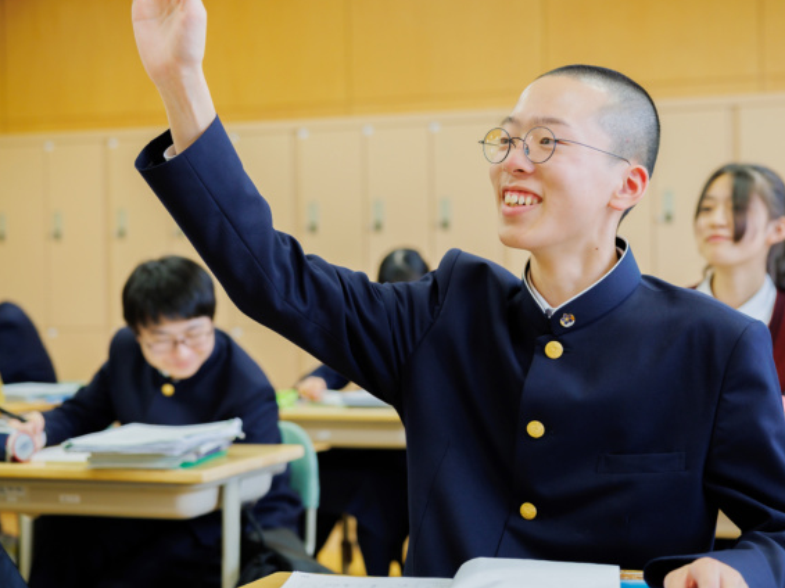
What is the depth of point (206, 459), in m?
2.252
